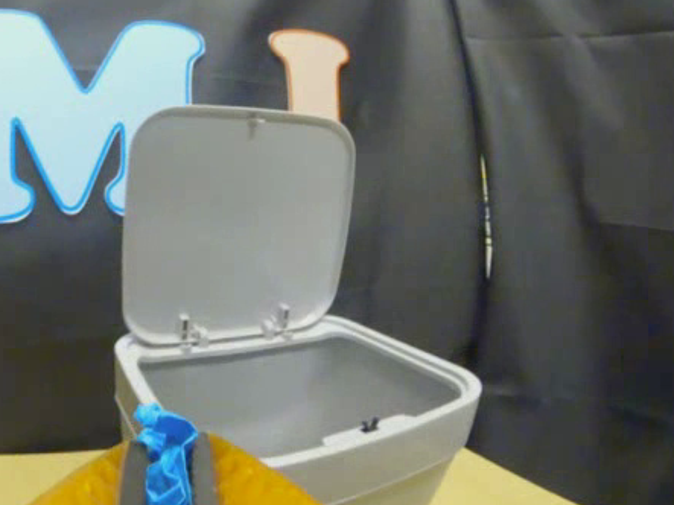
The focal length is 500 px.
* **the surface at x=96, y=434 depth (from camera):** 63.1 centimeters
* **range the surface at x=184, y=171 to the surface at x=209, y=61:** 47.1 centimeters
* **measured depth of the surface at x=528, y=34:** 101.2 centimeters
